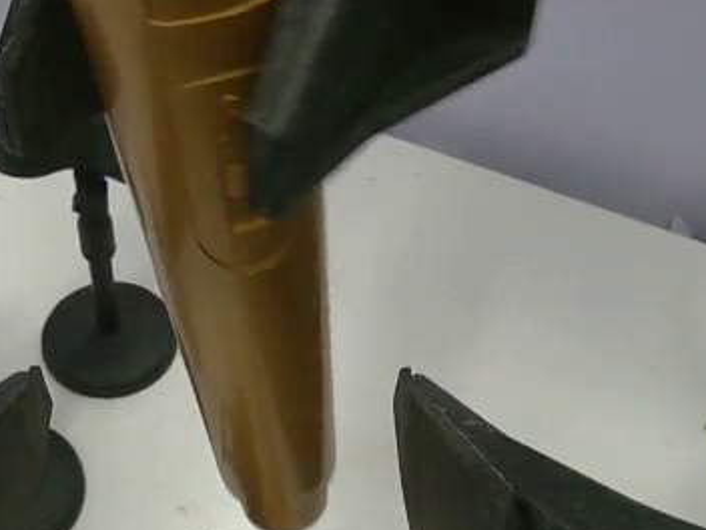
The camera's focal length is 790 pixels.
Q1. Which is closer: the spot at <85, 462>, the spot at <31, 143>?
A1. spot at <31, 143>

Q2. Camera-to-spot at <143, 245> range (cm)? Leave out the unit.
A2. 70.2

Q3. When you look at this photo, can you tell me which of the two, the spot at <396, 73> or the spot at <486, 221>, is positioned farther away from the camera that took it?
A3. spot at <486, 221>

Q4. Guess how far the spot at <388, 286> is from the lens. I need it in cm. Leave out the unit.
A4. 71.6

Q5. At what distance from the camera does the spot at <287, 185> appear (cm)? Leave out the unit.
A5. 9.9

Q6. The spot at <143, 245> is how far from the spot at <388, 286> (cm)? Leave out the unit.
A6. 22.5

